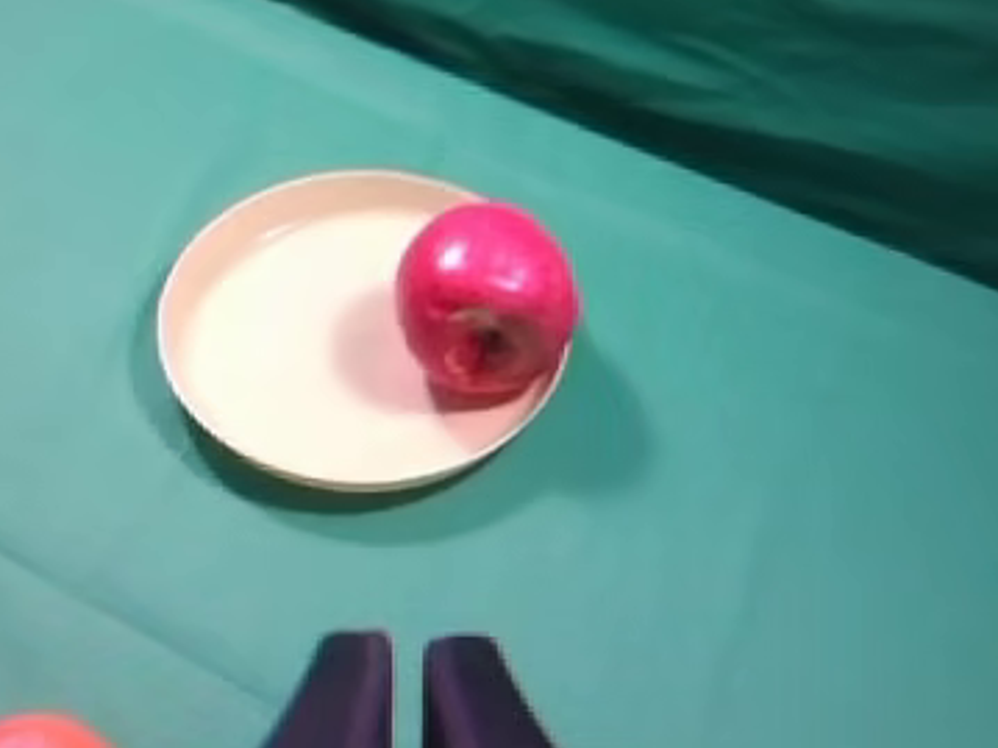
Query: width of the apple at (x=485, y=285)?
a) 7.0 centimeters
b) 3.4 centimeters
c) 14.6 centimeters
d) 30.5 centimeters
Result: a
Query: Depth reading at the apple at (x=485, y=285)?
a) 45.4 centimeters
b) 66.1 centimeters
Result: b
